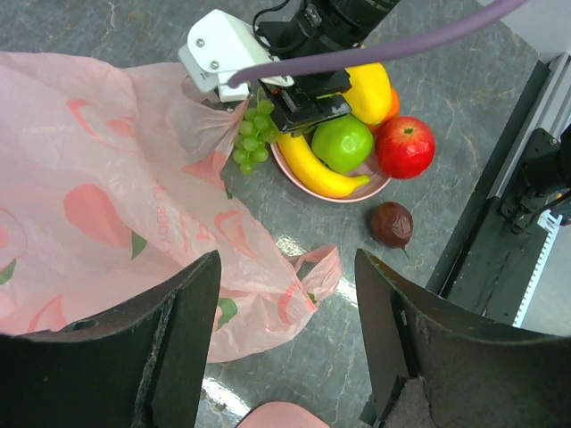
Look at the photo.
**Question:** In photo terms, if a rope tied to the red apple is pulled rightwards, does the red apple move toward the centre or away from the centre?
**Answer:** Away from the centre

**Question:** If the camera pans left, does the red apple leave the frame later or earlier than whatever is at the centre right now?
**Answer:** Earlier

